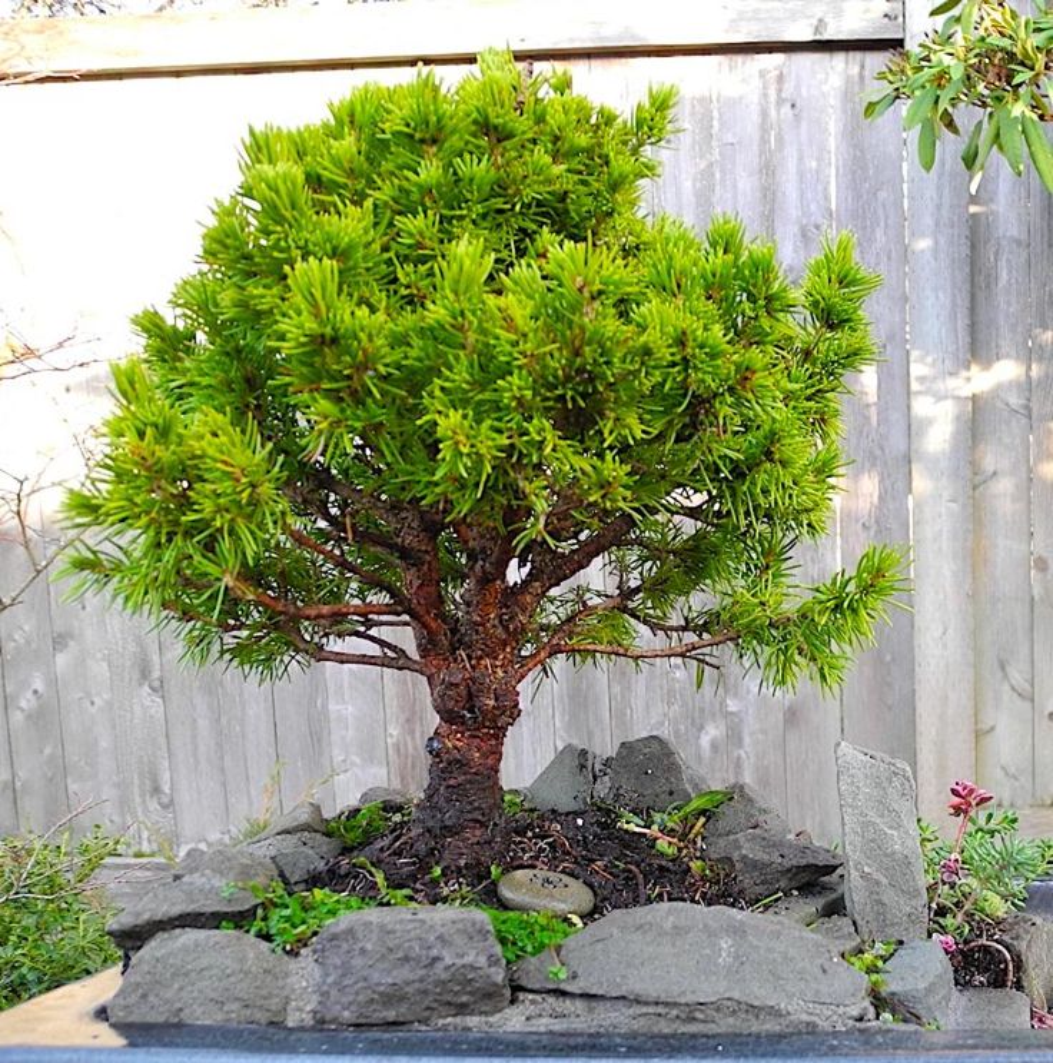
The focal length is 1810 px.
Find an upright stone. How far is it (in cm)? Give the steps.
Location: (882, 846)
Edges: (866, 750), (894, 939)
Size in pixels = √((894 − 866)² + (939 − 750)²) = 191 px
True size ≈ 17.8 cm
Depth = focal length × true size / size in pixels = 1810 × 17.8 / 191 = 168.7 cm
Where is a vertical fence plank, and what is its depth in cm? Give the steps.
Location: (796, 248)
Edges: (801, 53), (819, 837)
Size in pixels = √((819 − 801)² + (837 − 53)²) = 784 px
True size ≈ 113.1 cm
Depth = focal length × true size / size in pixels = 1810 × 113.1 / 784 = 261.1 cm
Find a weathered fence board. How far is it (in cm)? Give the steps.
Location: (1002, 484)
Edges: (1002, 166), (1010, 801)
Size in pixels = √((1010 − 1002)² + (801 − 166)²) = 635 px
True size ≈ 91.5 cm
Depth = focal length × true size / size in pixels = 1810 × 91.5 / 635 = 260.8 cm
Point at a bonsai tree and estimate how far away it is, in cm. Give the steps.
Location: (481, 419)
Edges: (120, 408), (836, 437)
Size in pixels = √((836 − 120)² + (437 − 408)²) = 717 px
True size ≈ 63.0 cm
Depth = focal length × true size / size in pixels = 1810 × 63.0 / 717 = 159.0 cm
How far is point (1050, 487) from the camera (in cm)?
260.0
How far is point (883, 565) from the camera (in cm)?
167.1
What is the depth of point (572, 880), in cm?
171.2
